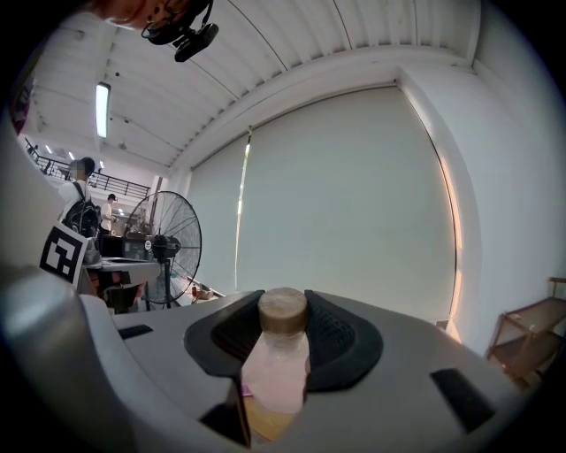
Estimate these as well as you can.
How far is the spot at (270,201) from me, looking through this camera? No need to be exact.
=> approximately 1169 mm
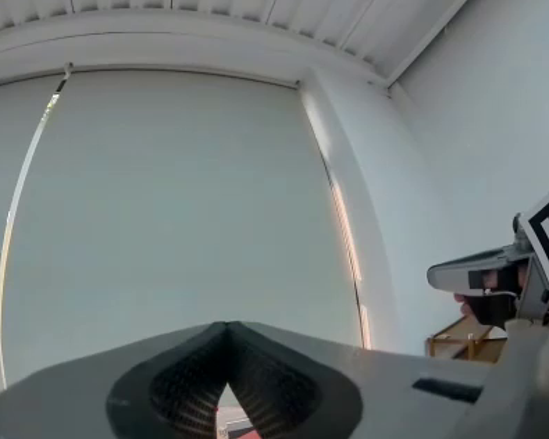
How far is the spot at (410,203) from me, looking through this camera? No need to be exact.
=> approximately 1328 mm
